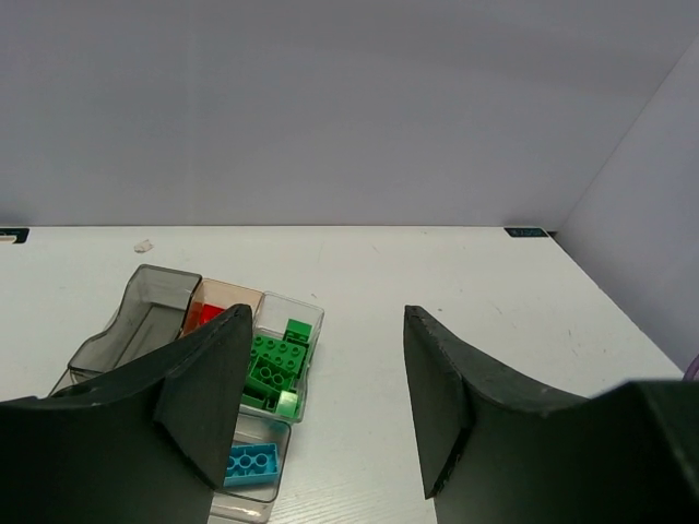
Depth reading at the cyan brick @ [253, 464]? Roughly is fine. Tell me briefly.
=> About 17 inches from the camera.
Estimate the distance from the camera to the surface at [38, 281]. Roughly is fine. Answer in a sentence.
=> It's about 22 inches away.
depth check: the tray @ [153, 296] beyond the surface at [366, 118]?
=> No.
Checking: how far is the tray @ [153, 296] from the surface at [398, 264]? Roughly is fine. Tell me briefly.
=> About 16 inches apart.
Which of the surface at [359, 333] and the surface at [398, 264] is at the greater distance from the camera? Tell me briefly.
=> The surface at [398, 264], by depth.
